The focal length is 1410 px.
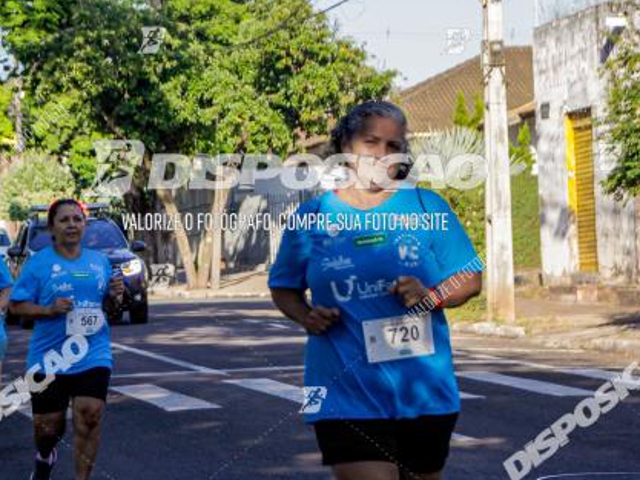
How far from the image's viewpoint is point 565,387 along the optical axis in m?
14.7

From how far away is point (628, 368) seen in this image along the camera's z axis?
54.0 feet

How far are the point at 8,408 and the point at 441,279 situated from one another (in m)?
9.33

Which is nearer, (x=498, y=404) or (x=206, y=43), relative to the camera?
(x=498, y=404)

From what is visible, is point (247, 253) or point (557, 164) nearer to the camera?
point (557, 164)

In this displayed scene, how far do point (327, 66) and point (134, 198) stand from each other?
29.7ft

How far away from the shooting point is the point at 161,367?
17.9 metres

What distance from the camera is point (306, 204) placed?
17.2 feet

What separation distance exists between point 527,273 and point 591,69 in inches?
283

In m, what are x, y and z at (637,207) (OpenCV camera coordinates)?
(6.36, -0.65, 28.22)

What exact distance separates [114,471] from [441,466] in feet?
17.5

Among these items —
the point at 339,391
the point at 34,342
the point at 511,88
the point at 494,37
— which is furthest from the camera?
the point at 511,88

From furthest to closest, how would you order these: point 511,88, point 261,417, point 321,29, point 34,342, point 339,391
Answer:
point 511,88 → point 321,29 → point 261,417 → point 34,342 → point 339,391

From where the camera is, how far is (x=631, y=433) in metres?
11.1

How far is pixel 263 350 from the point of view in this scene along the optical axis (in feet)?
65.6

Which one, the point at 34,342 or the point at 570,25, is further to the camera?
the point at 570,25

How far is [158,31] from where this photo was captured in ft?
140

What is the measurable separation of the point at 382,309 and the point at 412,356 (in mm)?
197

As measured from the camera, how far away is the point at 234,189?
53.8 metres

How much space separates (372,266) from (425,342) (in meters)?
0.33

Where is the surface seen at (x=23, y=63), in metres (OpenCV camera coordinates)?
(-8.57, -5.10, 40.43)

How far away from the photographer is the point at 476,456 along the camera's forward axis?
10.1m

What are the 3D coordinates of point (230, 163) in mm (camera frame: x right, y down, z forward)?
(-3045, -2625, 47974)
